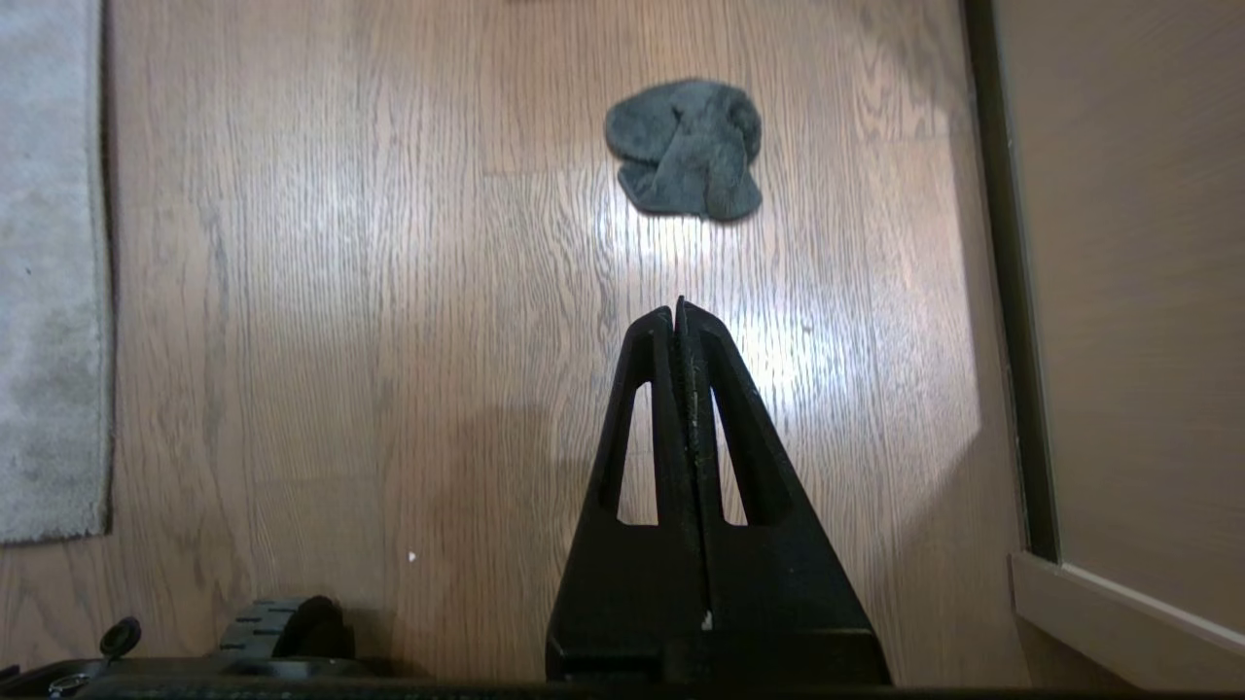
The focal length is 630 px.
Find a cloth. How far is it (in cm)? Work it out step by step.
Pixel: (686, 149)
Edges: (609, 149), (758, 151)
Size in the image = √((758 - 609)² + (151 - 149)²) = 149 px
Actual size ≈ 14.7 cm
Distance = focal length · actual size / size in the image = 630 · 14.7 / 149 = 62.2 cm
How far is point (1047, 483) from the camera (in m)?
0.557
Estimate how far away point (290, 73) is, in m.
0.656
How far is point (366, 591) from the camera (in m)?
0.613
